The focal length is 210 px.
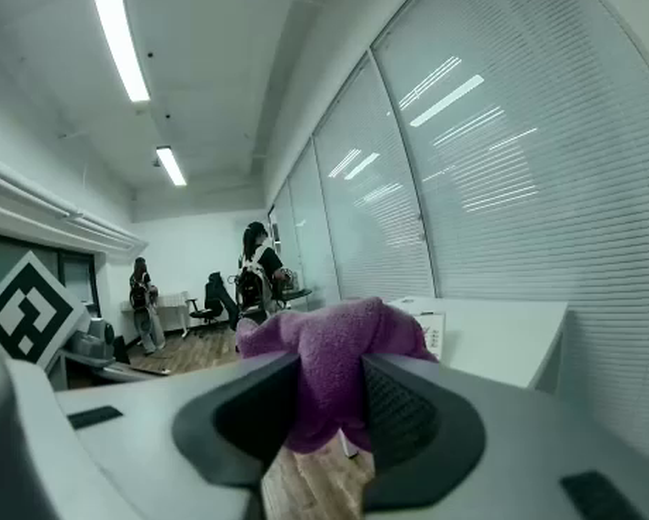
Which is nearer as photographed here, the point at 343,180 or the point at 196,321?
the point at 343,180

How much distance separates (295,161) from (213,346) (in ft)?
10.048

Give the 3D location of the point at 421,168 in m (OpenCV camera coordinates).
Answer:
(0.497, -0.462, 0.977)

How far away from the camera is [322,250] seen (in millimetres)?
2244

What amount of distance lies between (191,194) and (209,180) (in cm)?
51.9

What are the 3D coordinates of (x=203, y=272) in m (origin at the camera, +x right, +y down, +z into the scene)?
(-2.549, 0.279, 4.184)

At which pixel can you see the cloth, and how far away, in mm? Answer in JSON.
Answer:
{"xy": [330, 365], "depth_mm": 96}

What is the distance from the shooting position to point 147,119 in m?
2.033

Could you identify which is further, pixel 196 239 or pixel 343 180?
pixel 196 239

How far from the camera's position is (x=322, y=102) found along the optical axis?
5.488 feet

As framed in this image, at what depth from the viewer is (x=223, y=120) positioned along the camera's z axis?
275.7 cm

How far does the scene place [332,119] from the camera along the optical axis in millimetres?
1641

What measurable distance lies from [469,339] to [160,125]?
395.3 centimetres

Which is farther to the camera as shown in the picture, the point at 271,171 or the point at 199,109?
the point at 271,171

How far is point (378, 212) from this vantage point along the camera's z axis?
1338 millimetres

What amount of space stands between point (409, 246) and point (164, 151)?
125.54 inches

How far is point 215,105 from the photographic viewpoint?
94.16 inches

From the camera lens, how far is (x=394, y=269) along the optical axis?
129.5 cm
